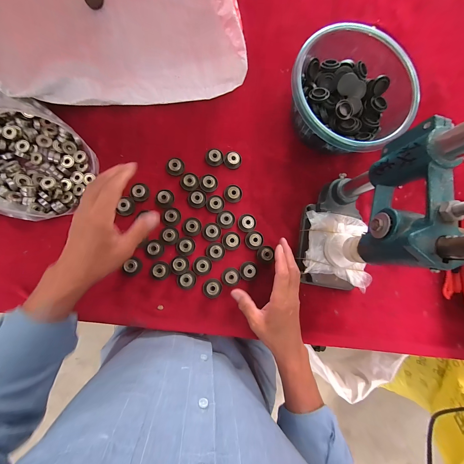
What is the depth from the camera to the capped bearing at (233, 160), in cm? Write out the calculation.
Edges: (232, 151), (232, 169)
Actual size across the view ~ 3.4 cm
Apparent size = 169 - 151 = 18 px
Focal length ~ 210 px
Depth = focal length * actual size / apparent size = 210 * 3.4 / 18 = 39.7 cm
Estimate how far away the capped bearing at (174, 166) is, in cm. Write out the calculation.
Edges: (165, 166), (184, 166)
Actual size across the view ~ 3.4 cm
Apparent size = 184 - 165 = 19 px
Depth = focal length * actual size / apparent size = 210 * 3.4 / 19 = 37.6 cm
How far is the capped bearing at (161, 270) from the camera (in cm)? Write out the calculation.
Edges: (150, 270), (170, 270)
Actual size across the view ~ 3.3 cm
Apparent size = 170 - 150 = 20 px
Depth = focal length * actual size / apparent size = 210 * 3.3 / 20 = 34.6 cm
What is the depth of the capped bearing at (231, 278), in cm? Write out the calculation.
Edges: (230, 267), (230, 286)
Actual size across the view ~ 3.4 cm
Apparent size = 286 - 267 = 19 px
Depth = focal length * actual size / apparent size = 210 * 3.4 / 19 = 37.6 cm
